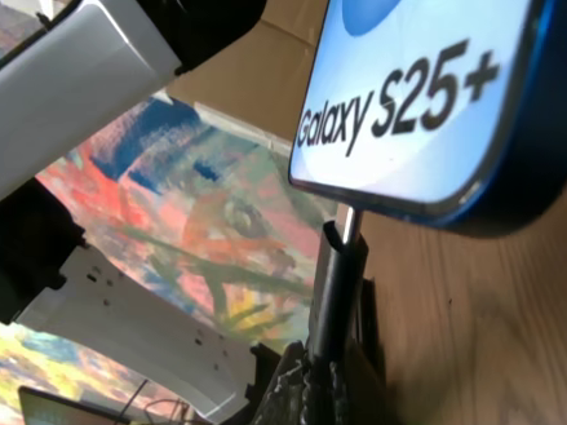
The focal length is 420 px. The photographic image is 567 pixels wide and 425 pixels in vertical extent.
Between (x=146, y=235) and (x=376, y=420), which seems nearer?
(x=376, y=420)

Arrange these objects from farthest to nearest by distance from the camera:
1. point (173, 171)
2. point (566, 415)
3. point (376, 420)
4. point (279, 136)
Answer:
point (173, 171) → point (279, 136) → point (566, 415) → point (376, 420)

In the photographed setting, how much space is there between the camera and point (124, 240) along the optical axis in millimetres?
1179

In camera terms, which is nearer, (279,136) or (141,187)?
(279,136)

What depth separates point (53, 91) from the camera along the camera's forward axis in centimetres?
23.4

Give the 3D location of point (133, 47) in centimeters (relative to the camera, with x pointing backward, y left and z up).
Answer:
(-21.9, 7.6, 8.4)

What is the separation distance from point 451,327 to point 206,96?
62.7 cm

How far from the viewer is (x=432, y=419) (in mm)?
371

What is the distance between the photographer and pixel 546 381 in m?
0.277

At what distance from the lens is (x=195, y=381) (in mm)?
370

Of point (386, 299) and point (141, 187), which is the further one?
point (141, 187)

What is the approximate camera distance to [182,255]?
46.59 inches

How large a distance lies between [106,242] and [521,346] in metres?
1.113

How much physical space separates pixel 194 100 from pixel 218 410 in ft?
2.021

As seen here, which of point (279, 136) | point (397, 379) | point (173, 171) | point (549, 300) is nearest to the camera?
point (549, 300)

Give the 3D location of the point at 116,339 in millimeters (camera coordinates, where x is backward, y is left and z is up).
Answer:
(-344, 134, -102)

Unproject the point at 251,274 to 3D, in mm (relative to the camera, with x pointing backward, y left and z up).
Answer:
(-1203, 90, -177)

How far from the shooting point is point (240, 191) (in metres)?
1.014

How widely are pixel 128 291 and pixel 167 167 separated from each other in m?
0.664

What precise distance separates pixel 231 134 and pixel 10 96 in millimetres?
681

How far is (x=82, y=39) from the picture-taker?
8.56 inches

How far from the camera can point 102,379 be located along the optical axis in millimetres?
1740

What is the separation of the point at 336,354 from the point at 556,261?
0.986ft
